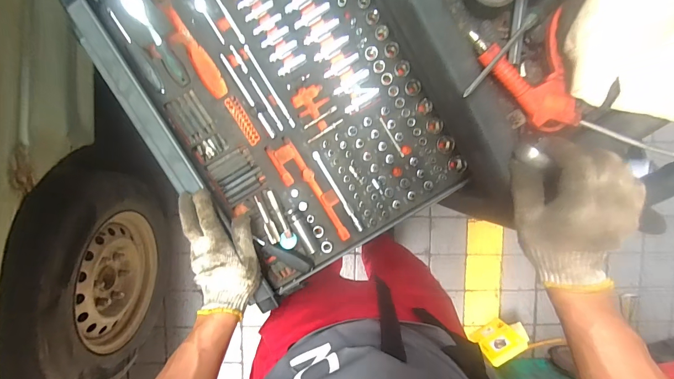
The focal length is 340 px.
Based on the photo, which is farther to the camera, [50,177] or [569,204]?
[50,177]

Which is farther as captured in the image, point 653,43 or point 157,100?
point 157,100

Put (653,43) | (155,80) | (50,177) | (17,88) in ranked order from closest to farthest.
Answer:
(653,43), (155,80), (17,88), (50,177)

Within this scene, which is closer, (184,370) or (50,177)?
(184,370)

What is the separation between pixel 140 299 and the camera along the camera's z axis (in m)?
1.150

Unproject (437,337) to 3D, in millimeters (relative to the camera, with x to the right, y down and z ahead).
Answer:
(142, 210, 476)

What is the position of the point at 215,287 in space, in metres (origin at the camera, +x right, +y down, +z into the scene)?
(-0.173, 0.139, 0.478)

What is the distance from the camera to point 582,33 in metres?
0.329

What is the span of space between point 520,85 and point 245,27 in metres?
0.407

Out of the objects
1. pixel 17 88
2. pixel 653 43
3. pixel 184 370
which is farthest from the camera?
pixel 17 88

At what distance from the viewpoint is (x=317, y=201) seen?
0.557 meters

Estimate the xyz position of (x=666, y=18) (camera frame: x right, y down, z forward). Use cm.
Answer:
(30.9, -16.0, 31.4)

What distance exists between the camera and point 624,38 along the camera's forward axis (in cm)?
33.0

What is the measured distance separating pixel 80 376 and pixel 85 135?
0.610 m

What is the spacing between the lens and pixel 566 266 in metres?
0.351

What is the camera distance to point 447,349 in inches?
18.43

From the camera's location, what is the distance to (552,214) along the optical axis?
0.349 metres

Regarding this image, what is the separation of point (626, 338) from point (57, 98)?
101.7cm

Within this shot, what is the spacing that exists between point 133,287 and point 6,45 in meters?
0.814

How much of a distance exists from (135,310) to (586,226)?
127.4cm

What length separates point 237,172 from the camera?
1.820 ft

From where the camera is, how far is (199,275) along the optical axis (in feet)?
1.618

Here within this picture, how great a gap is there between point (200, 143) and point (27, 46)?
39.6cm
